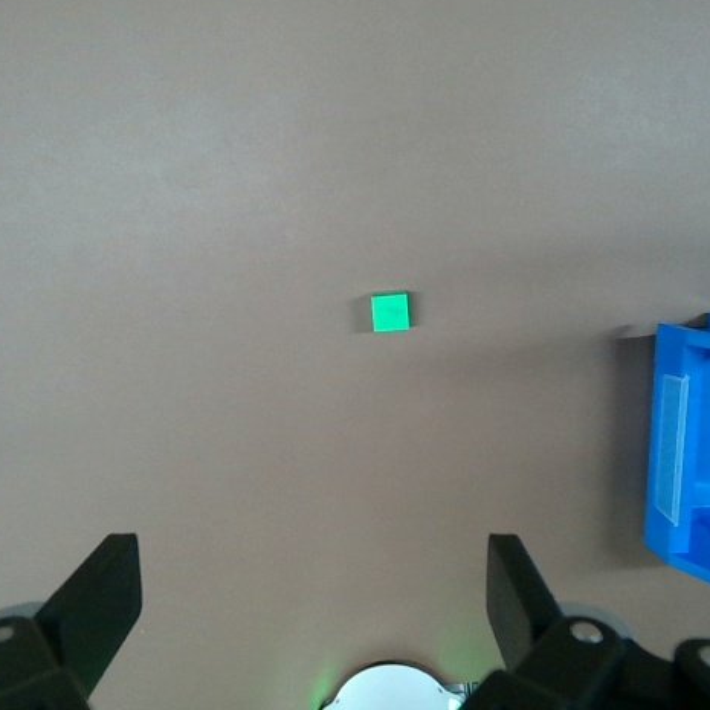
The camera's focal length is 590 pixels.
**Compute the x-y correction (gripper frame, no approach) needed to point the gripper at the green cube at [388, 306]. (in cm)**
4.7 centimetres right, 6.8 centimetres up

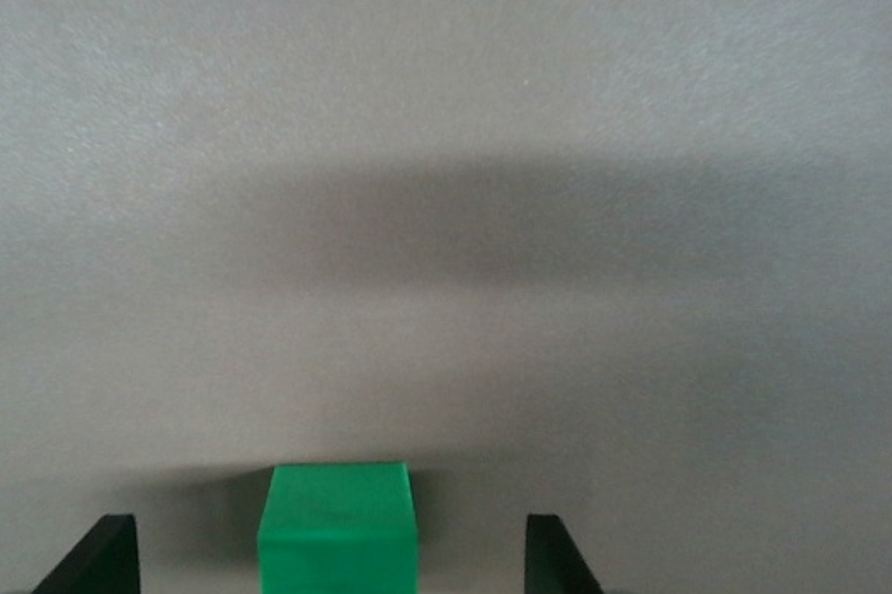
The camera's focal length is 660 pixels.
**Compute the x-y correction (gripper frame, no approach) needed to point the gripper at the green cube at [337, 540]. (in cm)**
0.3 centimetres right, 1.7 centimetres up

